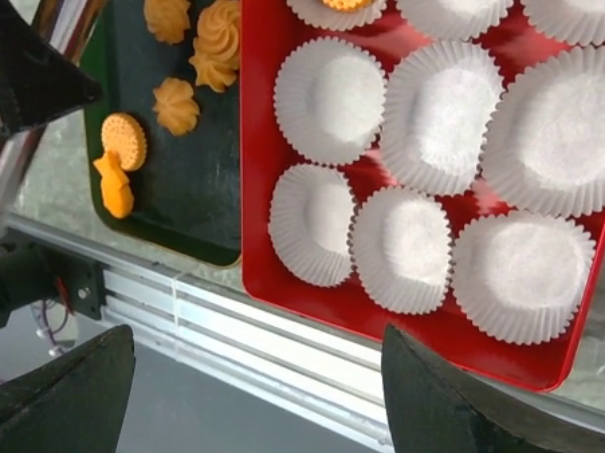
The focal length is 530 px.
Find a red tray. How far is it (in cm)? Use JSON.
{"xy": [272, 31], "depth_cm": 31.1}
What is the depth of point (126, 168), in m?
0.455
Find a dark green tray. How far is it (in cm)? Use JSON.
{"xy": [187, 185], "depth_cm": 43.9}
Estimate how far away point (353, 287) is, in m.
0.356
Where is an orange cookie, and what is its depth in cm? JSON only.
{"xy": [124, 138], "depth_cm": 44.5}
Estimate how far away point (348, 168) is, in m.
0.331
